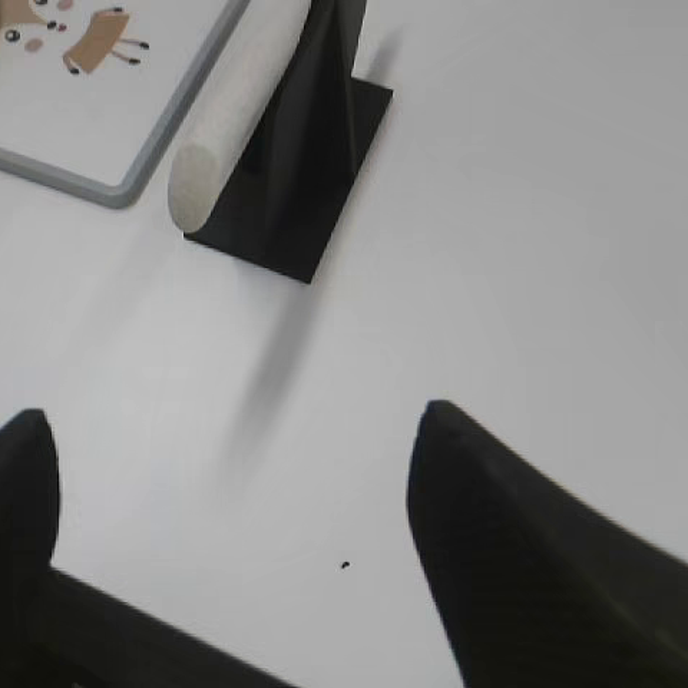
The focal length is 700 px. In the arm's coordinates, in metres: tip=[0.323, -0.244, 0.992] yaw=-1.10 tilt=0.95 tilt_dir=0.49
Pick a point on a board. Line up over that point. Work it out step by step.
Board: pixel (78, 118)
Spot straight below the gripper: (250, 622)
Gap right in the image ≈ -0.097 m
Gap up in the image ≈ 0.284 m
Image right, in the arm's axes = (cos(yaw), sin(yaw)) = (cos(-1.10), sin(-1.10)) = (0.454, -0.891)
Image up, in the arm's axes = (-sin(yaw), cos(yaw)) = (0.891, 0.454)
Move = gap right × image right + gap up × image up = -0.097 × (0.454, -0.891) + 0.284 × (0.891, 0.454) = (0.209, 0.215) m
Target = tip + move = (0.323, -0.244) + (0.209, 0.215) = (0.532, -0.029) m
Length of the move = √(0.209² + 0.215²) = 0.300 m
Already lined up (within 0.02 m)? 0.300 ≥ 0.02, so no
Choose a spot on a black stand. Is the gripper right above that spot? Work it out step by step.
Black stand: pixel (281, 201)
Spot straight below the gripper: (250, 622)
Gap right in the image ≈ 0.023 m
Gap up in the image ≈ 0.204 m
Image right, in the arm's axes = (cos(yaw), sin(yaw)) = (cos(-1.10), sin(-1.10)) = (0.454, -0.891)
Image up, in the arm's axes = (-sin(yaw), cos(yaw)) = (0.891, 0.454)
Move = gap right × image right + gap up × image up = 0.023 × (0.454, -0.891) + 0.204 × (0.891, 0.454) = (0.192, 0.072) m
Target = tip + move = (0.323, -0.244) + (0.192, 0.072) = (0.515, -0.172) m
Length of the move = √(0.192² + 0.072²) = 0.205 m
Lined up (within 0.02 m)? 0.205 ≥ 0.02, so no
